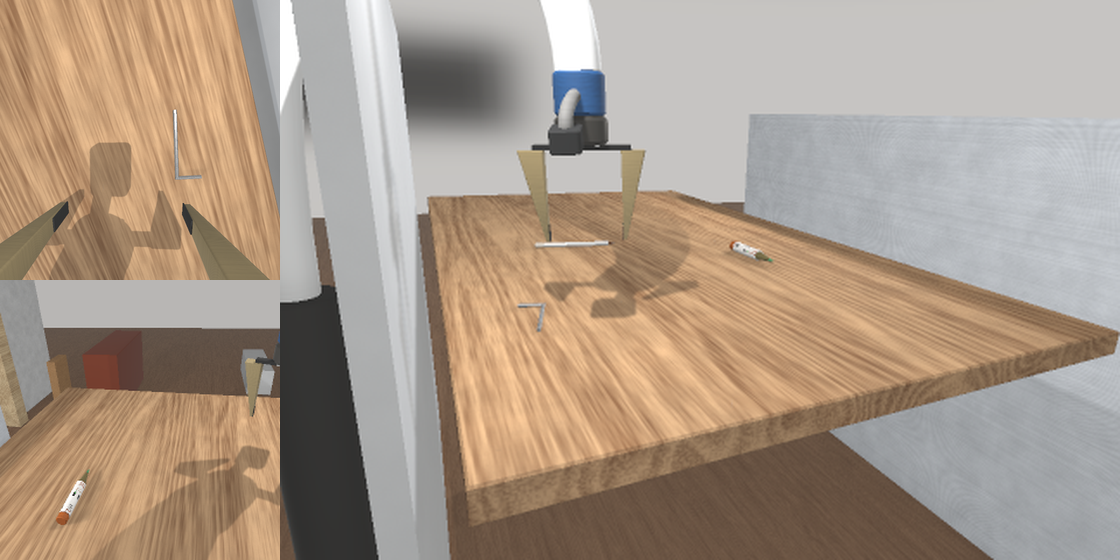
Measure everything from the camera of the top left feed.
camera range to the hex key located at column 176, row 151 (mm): 184
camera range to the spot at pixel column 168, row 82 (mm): 176
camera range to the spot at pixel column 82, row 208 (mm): 203
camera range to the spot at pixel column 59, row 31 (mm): 170
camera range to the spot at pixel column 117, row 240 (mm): 209
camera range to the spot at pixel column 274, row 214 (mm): 197
